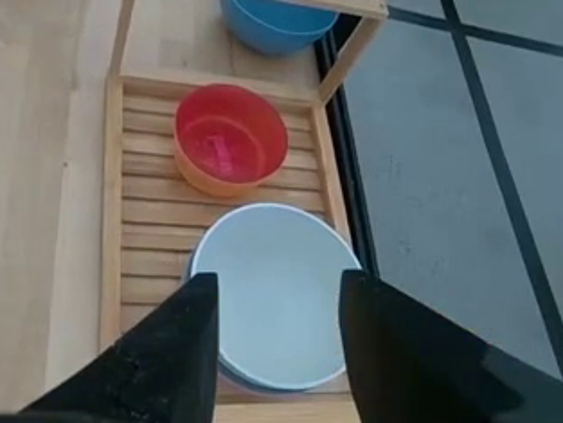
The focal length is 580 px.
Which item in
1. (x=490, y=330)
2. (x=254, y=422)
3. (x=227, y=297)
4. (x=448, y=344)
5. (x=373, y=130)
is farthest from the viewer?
(x=373, y=130)

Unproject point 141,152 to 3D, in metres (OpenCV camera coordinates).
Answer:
(-0.145, -0.061, 0.587)

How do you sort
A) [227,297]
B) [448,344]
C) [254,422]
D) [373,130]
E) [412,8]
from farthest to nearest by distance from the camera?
[412,8] > [373,130] > [227,297] > [254,422] > [448,344]

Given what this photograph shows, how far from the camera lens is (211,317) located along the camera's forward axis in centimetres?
8.6

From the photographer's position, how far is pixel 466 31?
2.362 meters

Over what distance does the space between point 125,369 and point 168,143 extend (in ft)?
1.822

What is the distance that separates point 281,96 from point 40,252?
32.0 centimetres

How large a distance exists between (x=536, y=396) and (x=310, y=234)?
0.426m

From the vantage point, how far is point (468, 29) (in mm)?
2373

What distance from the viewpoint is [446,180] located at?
193.7cm

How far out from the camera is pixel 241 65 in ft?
2.297

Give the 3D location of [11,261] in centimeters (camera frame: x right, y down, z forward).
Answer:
(-23.8, 4.5, 49.2)

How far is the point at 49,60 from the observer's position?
23.72 inches

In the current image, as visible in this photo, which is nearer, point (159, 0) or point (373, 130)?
point (159, 0)

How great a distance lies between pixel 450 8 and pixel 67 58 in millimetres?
2120

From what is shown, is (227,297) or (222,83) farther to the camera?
(222,83)

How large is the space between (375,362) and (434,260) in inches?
68.17

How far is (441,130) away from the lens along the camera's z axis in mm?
2040

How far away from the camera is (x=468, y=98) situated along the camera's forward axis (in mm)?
2172

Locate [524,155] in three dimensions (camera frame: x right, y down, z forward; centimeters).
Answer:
(84.6, -19.8, 213.0)

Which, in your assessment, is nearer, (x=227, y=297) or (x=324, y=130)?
(x=227, y=297)

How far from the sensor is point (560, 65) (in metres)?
2.475

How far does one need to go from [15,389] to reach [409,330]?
450mm
